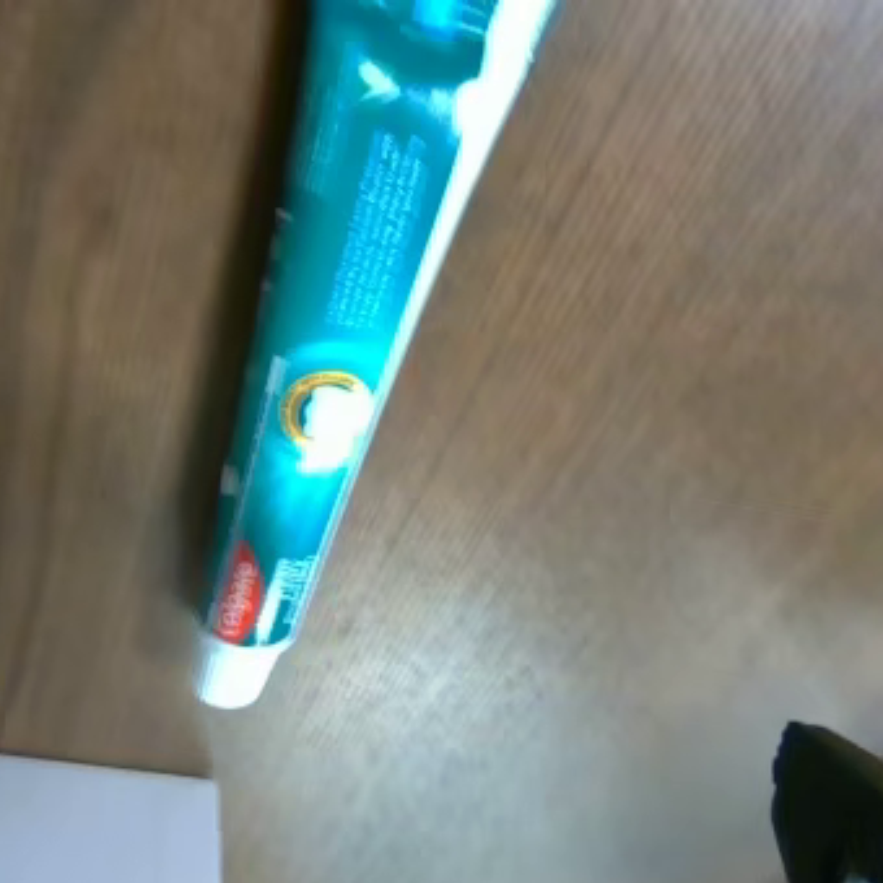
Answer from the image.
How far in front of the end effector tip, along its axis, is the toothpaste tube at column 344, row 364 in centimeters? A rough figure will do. About 6 cm
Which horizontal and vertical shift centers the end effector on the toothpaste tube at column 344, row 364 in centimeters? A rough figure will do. 0 cm right, 3 cm up
